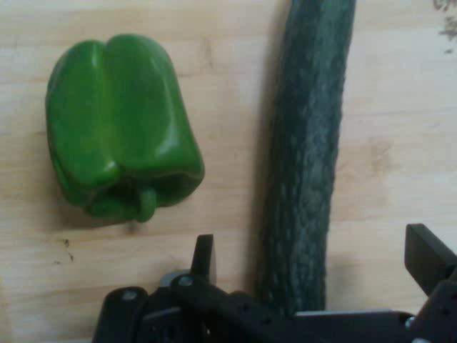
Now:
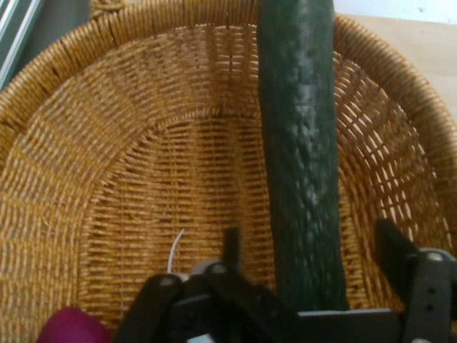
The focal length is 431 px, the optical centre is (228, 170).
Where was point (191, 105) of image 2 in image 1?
out of view
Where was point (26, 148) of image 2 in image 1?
out of view
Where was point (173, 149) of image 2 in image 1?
out of view
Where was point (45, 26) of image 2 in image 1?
out of view
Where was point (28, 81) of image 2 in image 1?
out of view
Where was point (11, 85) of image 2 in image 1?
out of view
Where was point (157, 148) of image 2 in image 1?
out of view
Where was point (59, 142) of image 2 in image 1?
out of view
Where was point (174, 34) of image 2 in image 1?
out of view
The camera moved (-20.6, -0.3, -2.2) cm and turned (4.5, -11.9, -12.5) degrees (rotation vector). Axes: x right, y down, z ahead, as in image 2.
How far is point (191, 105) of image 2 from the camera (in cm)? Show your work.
Same point in image 1: out of view, so can't triangulate
Depth ≈ 29.7 cm
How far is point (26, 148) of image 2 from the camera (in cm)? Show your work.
Same point in image 1: out of view, so can't triangulate
Depth ≈ 25.4 cm
